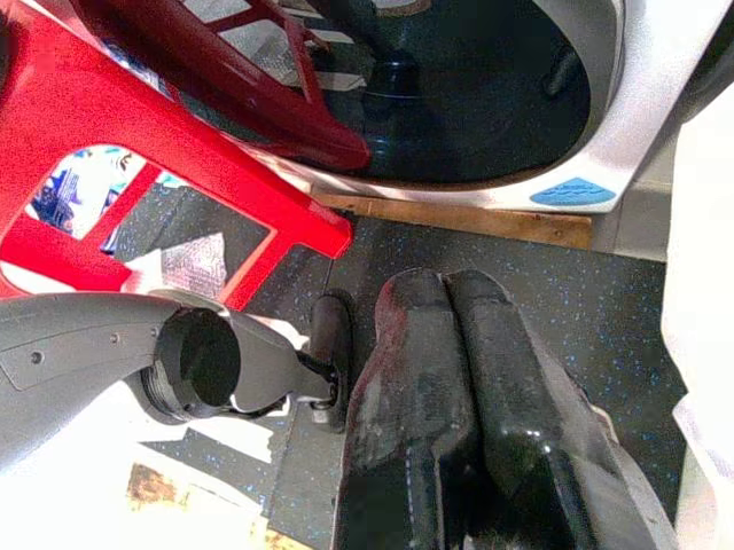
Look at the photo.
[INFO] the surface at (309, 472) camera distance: 27.1 in
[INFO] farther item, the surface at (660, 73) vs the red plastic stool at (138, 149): the red plastic stool at (138, 149)
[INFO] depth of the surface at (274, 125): 23.8 in
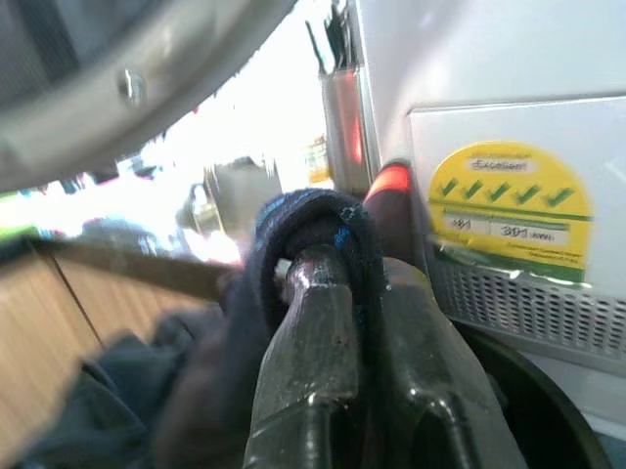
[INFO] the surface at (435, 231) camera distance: 8.8 in
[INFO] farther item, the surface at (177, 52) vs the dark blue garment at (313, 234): the surface at (177, 52)
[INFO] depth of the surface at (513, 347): 9.2 in
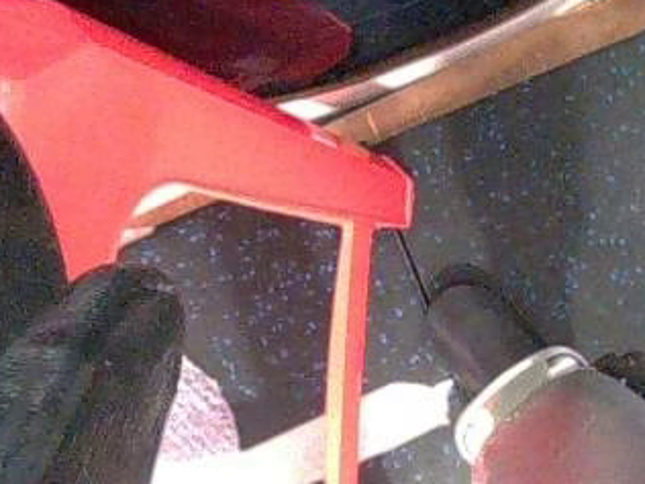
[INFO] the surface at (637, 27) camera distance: 25.3 in
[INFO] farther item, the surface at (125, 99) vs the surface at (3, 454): the surface at (125, 99)
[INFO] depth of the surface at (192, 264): 27.5 in
